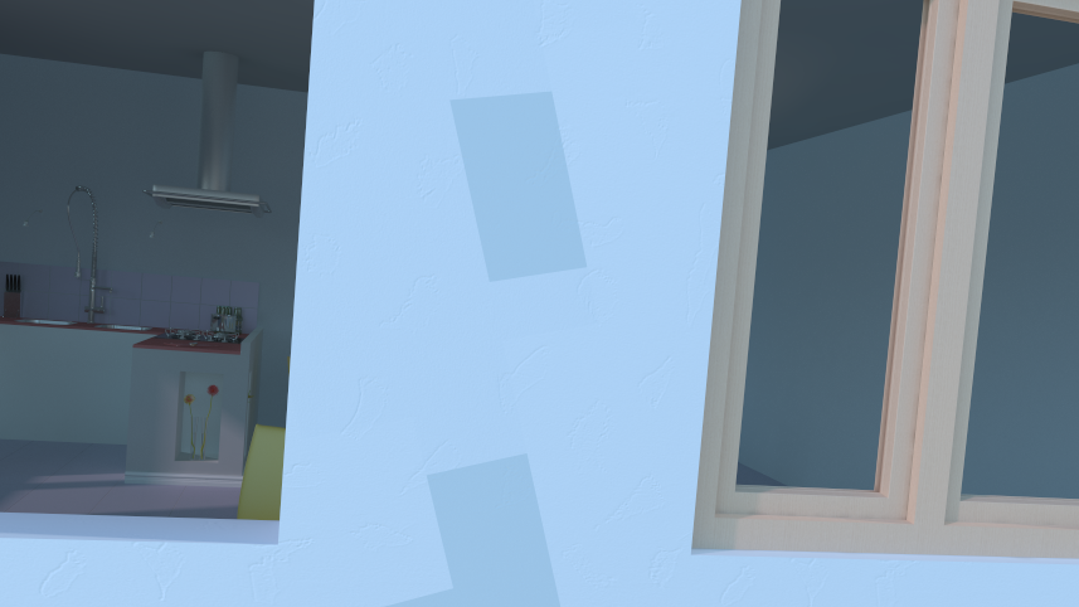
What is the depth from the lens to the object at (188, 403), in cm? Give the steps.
Opposite edges: (190, 394), (191, 456)
Physical span across the line of sight ≈ 34.2 cm
Apparent span = sqrt((191 - 190)^2 + (456 - 394)^2) = 62 px
Focal length ≈ 1120 px
Depth = focal length * physical span / apparent span = 1120 * 34.2 / 62 = 617.8 cm
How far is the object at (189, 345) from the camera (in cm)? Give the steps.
Opposite edges: (162, 344), (215, 346)
Physical span across the line of sight ≈ 29.7 cm
Apparent span = sqrt((215 - 162)^2 + (346 - 344)^2) = 53 px
Depth = focal length * physical span / apparent span = 1120 * 29.7 / 53 = 627.6 cm
